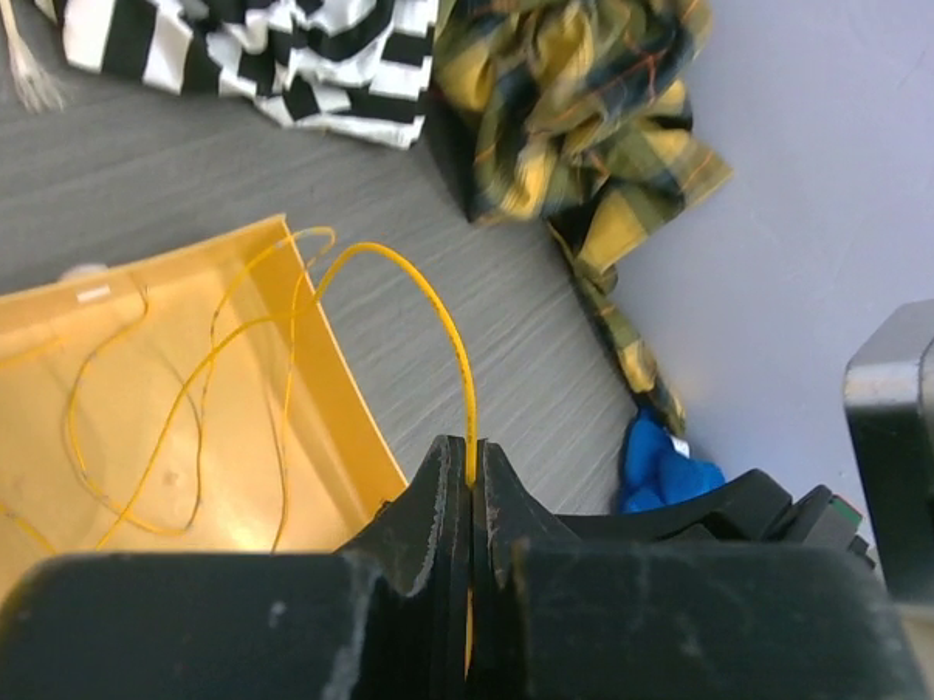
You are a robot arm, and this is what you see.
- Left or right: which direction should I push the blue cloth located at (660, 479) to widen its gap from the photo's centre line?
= right
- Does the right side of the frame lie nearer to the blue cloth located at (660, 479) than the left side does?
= yes
